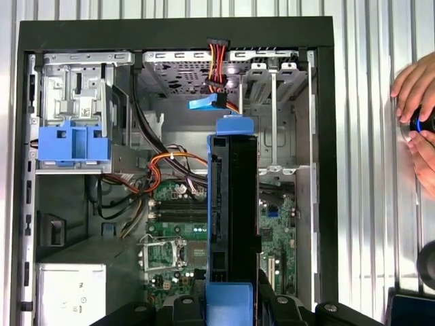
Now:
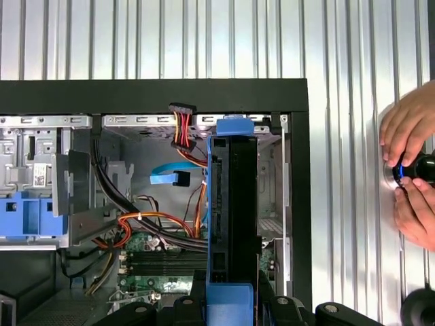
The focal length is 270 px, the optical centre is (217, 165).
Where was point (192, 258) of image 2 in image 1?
hidden
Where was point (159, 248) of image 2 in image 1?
[186, 196]
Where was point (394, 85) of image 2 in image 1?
[411, 42]
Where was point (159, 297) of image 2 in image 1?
[185, 243]
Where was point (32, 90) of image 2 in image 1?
[80, 29]
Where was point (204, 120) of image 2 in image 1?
[236, 56]
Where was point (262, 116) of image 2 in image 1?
[290, 52]
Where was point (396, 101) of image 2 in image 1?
[414, 60]
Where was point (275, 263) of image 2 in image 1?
[296, 210]
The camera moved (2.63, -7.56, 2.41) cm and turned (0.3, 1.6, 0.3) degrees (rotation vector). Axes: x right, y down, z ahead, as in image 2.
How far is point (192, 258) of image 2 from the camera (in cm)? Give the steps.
Same point in image 1: hidden, so can't triangulate
Estimated depth ≈ 41.9 cm
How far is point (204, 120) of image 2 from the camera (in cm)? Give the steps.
Same point in image 1: (236, 56)
Lens distortion: small
Corrected for the turn = (236, 56) rotated by (-0.3, -1.6, -0.3) degrees = (228, 58)
Shift in y = 58 - 120 = -62 px
Pixels from centre = 58 - 165 = -107 px
Depth = (focal length · move down - pixels from centre · move ahead) / shift = (270 · (-7.56) - (-107) · 2.41) / (-62) = (-2041.2 - (-257.87)) / (-62) = -1783.33 / (-62) = 28.8 cm
